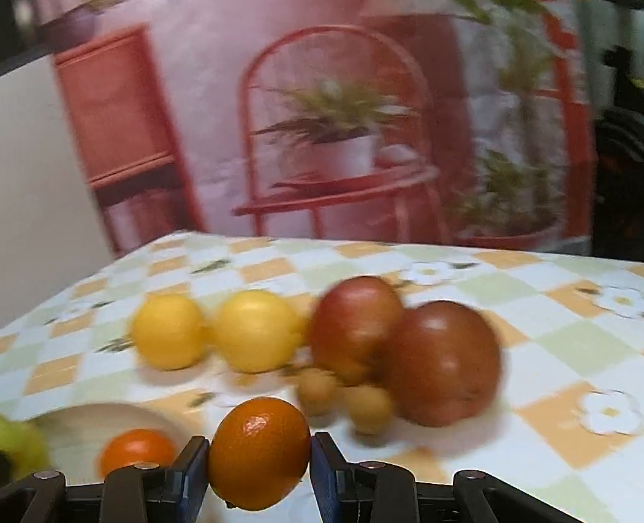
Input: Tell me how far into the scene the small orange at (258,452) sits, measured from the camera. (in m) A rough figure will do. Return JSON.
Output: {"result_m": 0.13}
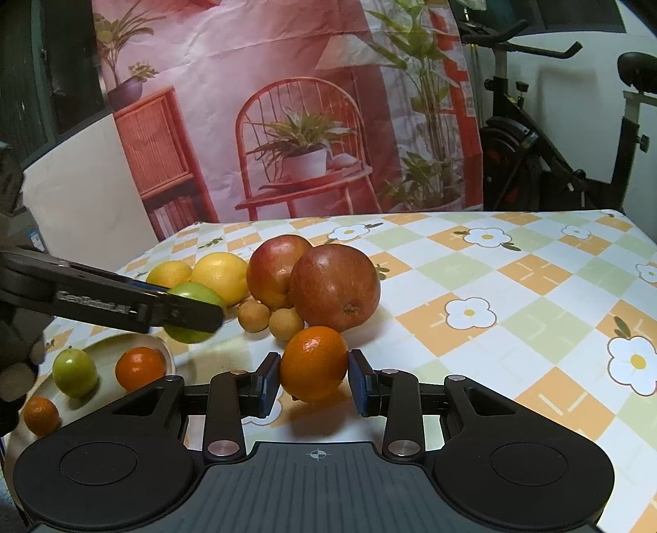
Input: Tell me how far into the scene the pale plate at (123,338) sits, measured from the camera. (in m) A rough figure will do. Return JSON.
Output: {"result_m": 0.25}
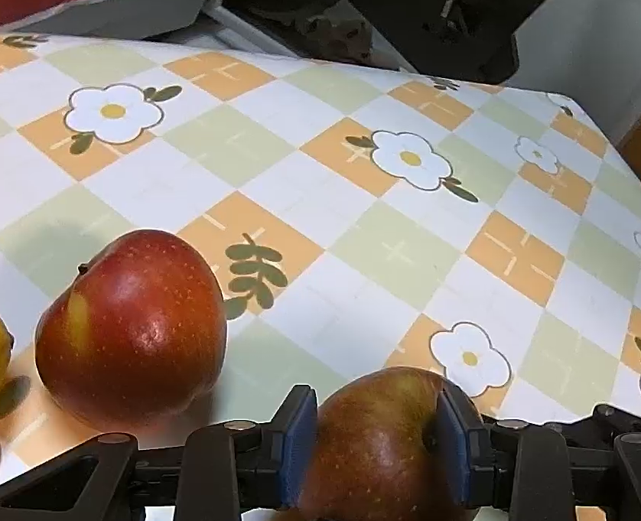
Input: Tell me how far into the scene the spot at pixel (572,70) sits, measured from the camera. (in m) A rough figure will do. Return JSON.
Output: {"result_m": 1.20}
